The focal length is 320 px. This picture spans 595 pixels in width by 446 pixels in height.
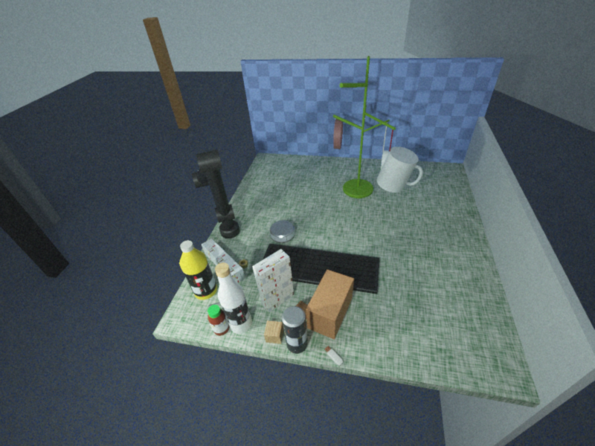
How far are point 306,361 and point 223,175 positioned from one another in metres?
2.262

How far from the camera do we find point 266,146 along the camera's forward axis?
58.93 inches

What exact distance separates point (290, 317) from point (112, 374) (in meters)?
1.314

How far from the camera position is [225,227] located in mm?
1076

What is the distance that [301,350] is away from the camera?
2.524ft

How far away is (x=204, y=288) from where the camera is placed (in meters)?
0.886

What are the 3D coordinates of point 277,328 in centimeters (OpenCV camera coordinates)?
(-5.1, 26.3, 79.1)

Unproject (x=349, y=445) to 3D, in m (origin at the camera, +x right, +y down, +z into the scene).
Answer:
(0.209, 0.886, 1.259)

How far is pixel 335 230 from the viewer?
1.095 m

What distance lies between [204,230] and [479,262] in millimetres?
1786

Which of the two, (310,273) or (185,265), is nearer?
(185,265)

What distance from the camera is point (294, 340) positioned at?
0.732m

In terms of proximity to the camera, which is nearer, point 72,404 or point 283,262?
point 283,262

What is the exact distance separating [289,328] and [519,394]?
515mm

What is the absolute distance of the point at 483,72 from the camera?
111.4cm

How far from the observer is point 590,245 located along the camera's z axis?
193.9cm

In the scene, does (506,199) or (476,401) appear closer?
(506,199)
